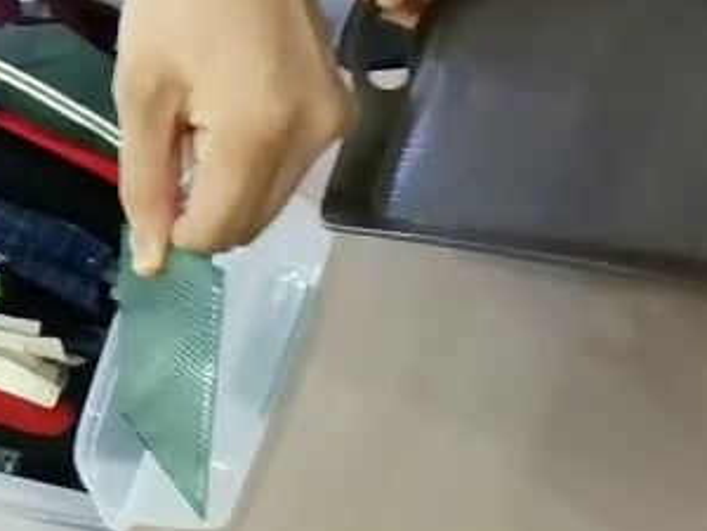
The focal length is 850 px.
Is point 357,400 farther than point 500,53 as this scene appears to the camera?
Yes

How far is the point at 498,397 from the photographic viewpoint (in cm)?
49.0

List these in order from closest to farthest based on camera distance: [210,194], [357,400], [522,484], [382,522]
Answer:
[210,194], [522,484], [382,522], [357,400]

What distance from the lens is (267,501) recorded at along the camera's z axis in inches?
26.32

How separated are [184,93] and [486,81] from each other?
228 mm

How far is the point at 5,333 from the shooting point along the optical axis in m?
1.794

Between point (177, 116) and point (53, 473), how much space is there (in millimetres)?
2326

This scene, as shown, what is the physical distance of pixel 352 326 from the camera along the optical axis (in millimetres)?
651

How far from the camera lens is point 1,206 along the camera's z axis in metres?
1.668

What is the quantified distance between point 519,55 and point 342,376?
0.283 meters

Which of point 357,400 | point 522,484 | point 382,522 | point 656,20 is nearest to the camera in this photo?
point 656,20

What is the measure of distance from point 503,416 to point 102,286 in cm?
151.2

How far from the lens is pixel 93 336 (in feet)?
6.415

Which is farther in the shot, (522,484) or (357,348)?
(357,348)

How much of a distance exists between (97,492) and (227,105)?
521 mm

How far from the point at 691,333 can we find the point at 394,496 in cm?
23.2

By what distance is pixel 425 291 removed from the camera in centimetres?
58.7

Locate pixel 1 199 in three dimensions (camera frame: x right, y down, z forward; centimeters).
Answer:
(-72.9, -15.4, 168.0)

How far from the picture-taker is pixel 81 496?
2.247m

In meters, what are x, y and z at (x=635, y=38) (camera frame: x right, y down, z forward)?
(0.140, -0.114, 0.398)

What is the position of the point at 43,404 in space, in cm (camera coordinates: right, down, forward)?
(-73.6, 32.2, 191.6)

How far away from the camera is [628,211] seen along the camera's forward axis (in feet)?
1.231

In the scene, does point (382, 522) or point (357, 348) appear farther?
point (357, 348)
